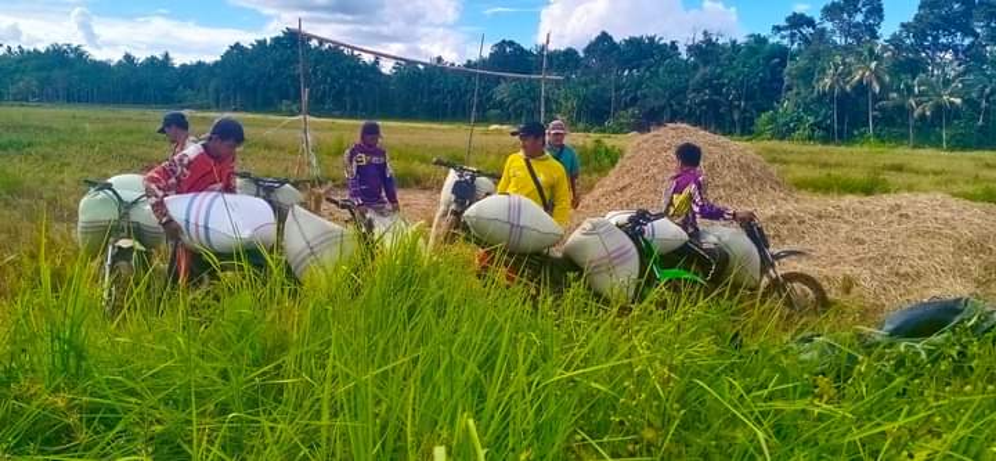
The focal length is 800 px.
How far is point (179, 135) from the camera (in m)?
5.91
